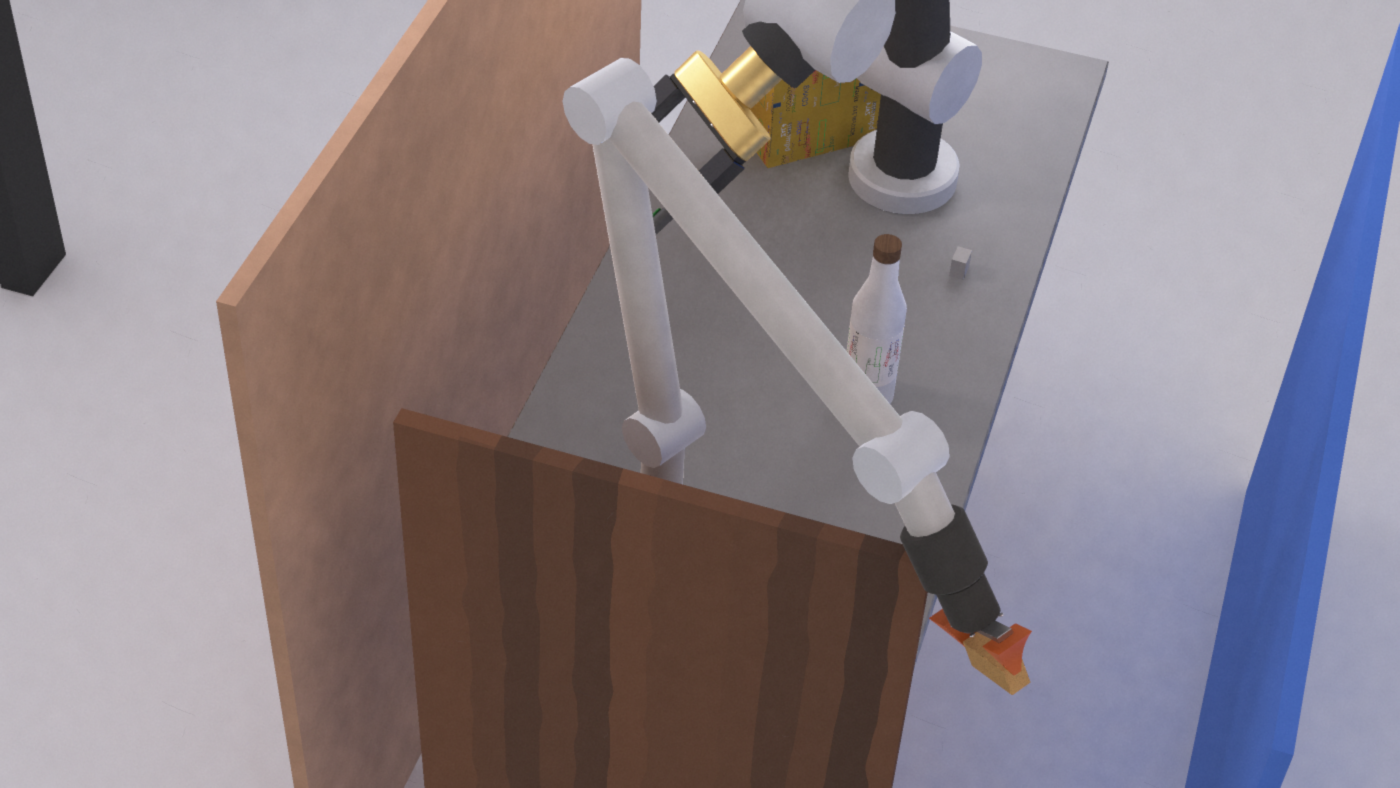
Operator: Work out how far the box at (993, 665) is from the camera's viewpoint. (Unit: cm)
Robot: approx. 202 cm
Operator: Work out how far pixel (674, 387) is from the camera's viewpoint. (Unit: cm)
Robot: approx. 222 cm
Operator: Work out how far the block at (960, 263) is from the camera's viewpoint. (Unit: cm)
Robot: approx. 268 cm
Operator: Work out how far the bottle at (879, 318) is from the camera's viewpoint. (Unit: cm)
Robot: approx. 243 cm
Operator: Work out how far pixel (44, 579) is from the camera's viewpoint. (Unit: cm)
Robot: approx. 327 cm
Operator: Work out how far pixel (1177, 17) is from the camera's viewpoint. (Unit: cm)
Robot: approx. 436 cm
